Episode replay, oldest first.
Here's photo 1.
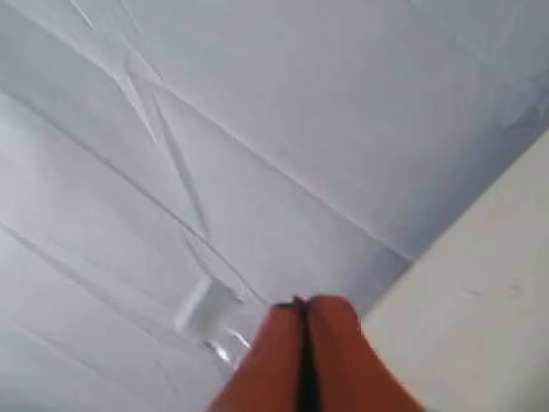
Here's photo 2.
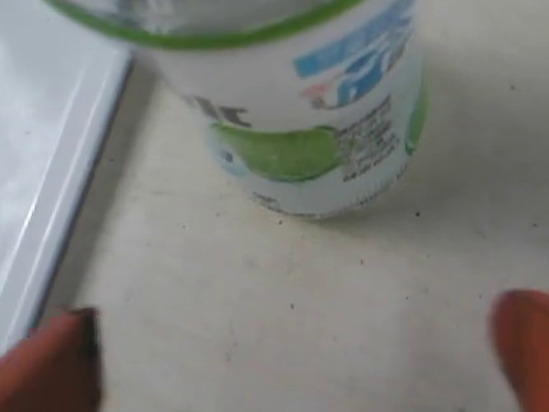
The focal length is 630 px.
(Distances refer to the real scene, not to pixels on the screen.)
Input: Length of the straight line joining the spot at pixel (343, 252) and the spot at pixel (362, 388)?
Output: Around 0.042 m
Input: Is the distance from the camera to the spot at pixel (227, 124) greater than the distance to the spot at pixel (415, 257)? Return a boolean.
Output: False
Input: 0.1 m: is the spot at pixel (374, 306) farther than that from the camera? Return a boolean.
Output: True
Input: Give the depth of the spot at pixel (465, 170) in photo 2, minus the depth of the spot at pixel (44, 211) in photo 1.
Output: -0.647 m
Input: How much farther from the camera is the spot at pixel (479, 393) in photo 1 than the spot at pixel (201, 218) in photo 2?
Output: 0.265 m
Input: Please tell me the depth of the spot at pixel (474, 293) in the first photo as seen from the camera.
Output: Around 0.573 m
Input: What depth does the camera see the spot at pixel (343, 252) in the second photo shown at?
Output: Around 0.206 m
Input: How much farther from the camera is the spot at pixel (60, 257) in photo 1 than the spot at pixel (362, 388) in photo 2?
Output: 0.682 m
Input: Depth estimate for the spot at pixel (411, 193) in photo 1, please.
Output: Around 0.764 m
